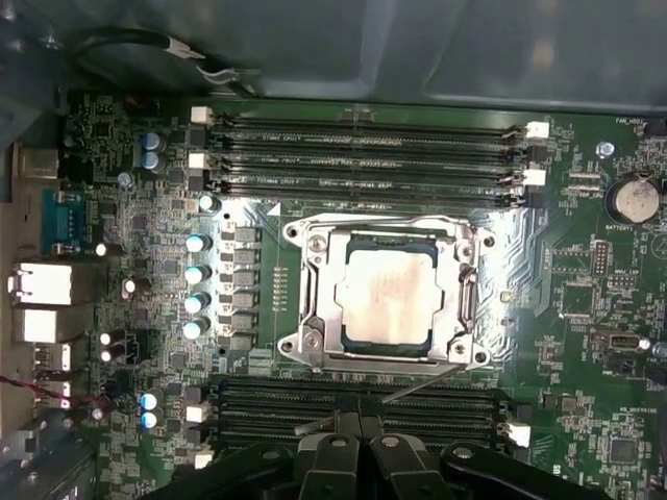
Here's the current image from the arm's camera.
Give the depth of the metal-framed socket at (303, 314) relative to the camera. I need it in centimeters. Reply in plain English. The metal-framed socket at (303, 314) lies at roughly 20.0 centimeters from the camera.
depth from camera for the spot at (63, 130)
I need it in centimeters. Reply in plain English. The z-distance from the camera to the spot at (63, 130) is 19.7 centimeters.
Which has more distance from the camera: the cpu at (388, 300) or the spot at (36, 97)? Reply in plain English. In terms of distance to the camera, between the spot at (36, 97) and the cpu at (388, 300) the larger belongs to the cpu at (388, 300).
How far into the scene is the motherboard at (137, 208), counting from the camera, in centimeters? Reply in plain English. The range from the camera to the motherboard at (137, 208) is 20.4 centimeters.
